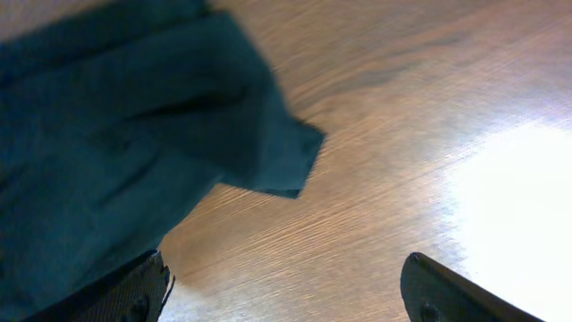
Q: Lining up with the fabric at (146, 117) — what's the left/right and up/down move for the gripper? Use mm. Number only. Positive means right and up.
A: [-117, 3]
Q: Compute the depth of the fabric at (146, 117) in camera coordinates. Use mm. Number only.
A: 244
